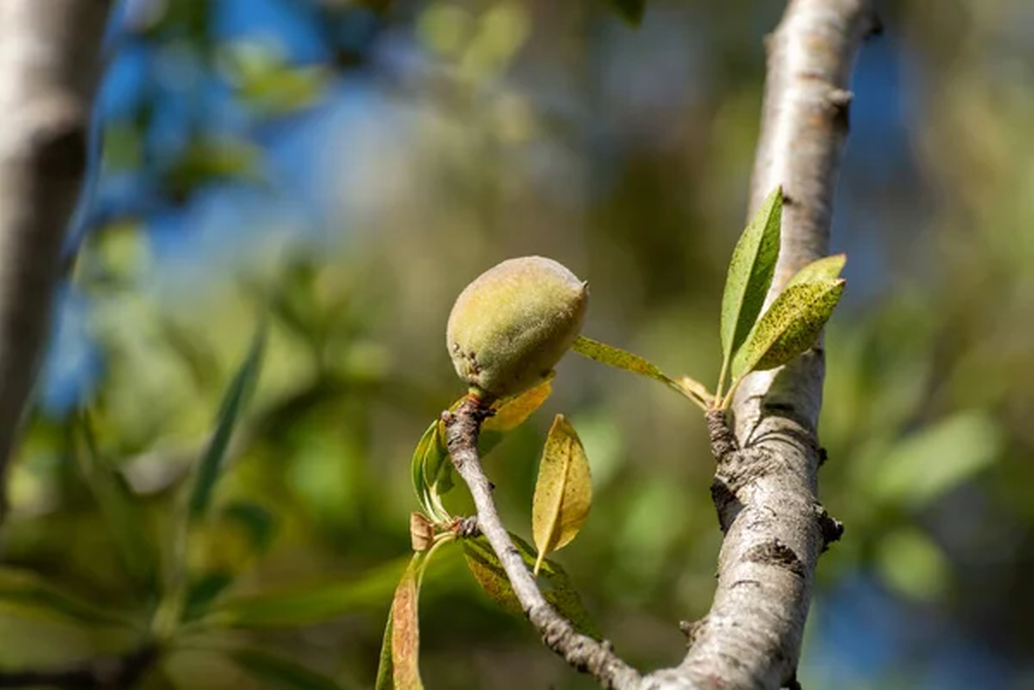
### check: width of the green almond fruit < 4 cm? True or false?
True

### How much length does the yellowing leaf @ (750, 275) have (cm)? Leave out the unit.
4.0

### I'd like to know the width of the green leaf @ (317, 599). [cm] Leave out the unit.
1.2

